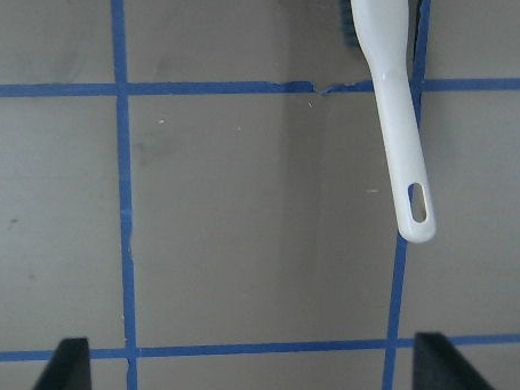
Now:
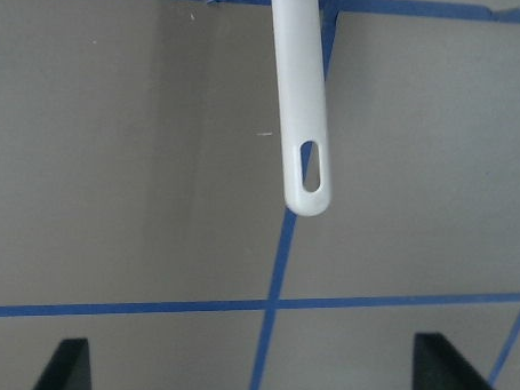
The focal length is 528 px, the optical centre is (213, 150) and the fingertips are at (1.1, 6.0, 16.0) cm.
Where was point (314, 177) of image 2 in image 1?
[421, 211]
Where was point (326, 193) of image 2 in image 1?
[432, 224]
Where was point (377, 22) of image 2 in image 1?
[454, 97]
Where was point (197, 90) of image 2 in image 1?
[316, 160]
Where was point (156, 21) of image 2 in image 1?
[282, 110]
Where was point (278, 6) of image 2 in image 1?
[379, 87]
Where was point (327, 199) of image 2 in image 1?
[433, 228]
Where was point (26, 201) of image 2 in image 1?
[187, 255]
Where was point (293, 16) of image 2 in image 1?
[392, 94]
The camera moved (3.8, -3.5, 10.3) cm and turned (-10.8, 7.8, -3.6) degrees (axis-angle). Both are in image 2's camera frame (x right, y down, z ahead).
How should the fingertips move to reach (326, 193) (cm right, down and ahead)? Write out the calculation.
Same point in image 1: (432, 224)
Lens distortion: small
Without the rotation = (432, 224) rotated by (10.8, -7.8, 3.6) degrees = (348, 134)
Parallax in y = 134 - 193 = -59 px
Pixels from centre = 134 - 150 = -16 px
Depth = (focal length * move down - pixels from centre * move ahead) / parallax = (528 * (-3.5) - (-16) * 10.3) / (-59) = (-1848 - (-164.8)) / (-59) = -1683.2 / (-59) = 28.5 cm
Right of the camera = (x - centre x) * depth / focal length = (326 - 213) * 28.5 / 528 = 6.1 cm
Down from the camera = (y - centre y) * depth / focal length = (193 - 150) * 28.5 / 528 = 2.3 cm
Offset = (right, down, depth) - fingertips = (6.1, 2.3, 28.5) - (1.1, 6.0, 16.0) = (5.0, -3.7, 12.5) cm
Between the fingers? no
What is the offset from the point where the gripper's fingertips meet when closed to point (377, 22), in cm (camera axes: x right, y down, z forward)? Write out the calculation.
Same point in image 1: (454, 97)
Lens distortion: small, but the shift is too small to rely on once the turn is undone
Depth by eye ~ 33.7 cm
Right of the camera = (x - centre x) * depth / focal length = (377 - 213) * 33.7 / 528 = 10.5 cm
Down from the camera = (y - centre y) * depth / focal length = (22 - 150) * 33.7 / 528 = -8.2 cm
Offset = (right, down, depth) - fingertips = (10.5, -8.2, 33.7) - (1.1, 6.0, 16.0) = (9.4, -14.2, 17.7) cm
Between the fingers? no
